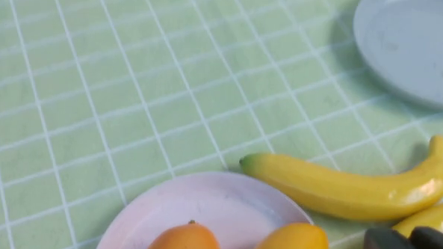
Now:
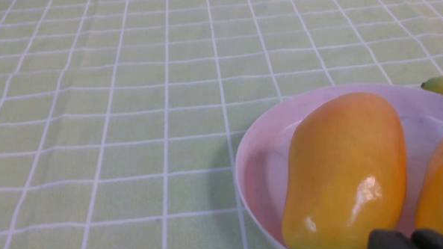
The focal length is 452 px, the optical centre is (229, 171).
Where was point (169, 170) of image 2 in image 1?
out of view
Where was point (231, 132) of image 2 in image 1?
[78, 244]
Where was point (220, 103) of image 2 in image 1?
[61, 204]
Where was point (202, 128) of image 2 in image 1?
[49, 243]
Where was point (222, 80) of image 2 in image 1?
[59, 169]
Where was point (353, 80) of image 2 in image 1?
[184, 148]
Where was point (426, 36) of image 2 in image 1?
[245, 72]
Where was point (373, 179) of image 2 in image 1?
out of view
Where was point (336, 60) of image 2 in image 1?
[166, 121]
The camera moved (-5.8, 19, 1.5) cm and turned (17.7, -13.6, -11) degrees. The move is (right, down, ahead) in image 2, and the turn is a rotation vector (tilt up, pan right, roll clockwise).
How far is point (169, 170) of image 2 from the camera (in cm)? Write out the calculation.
In image 1: out of view, so can't triangulate
Depth by eye ≈ 32.4 cm
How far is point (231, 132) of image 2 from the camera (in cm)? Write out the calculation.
In image 1: (78, 244)
Lens distortion: small
With the camera's turn undone = (78, 244) rotated by (-17.7, 13.6, 11) degrees = (157, 369)
Parallax in y = 369 - 132 = 237 px
Pixels from centre = 369 - 171 = 198 px
Depth = (focal length · move down - pixels from centre · move ahead) / parallax = (452 · 19 - 198 · 1.5) / 237 = (8588 - 297) / 237 = 8291 / 237 = 35.0 cm
